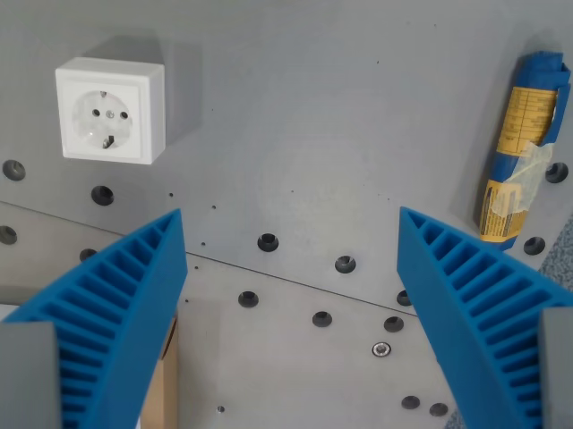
right or left: where does the grey metal plate @ [320, 115] have to go to get to the white socket? left
Check this for me: is the white socket wider than 9.5 cm? No.
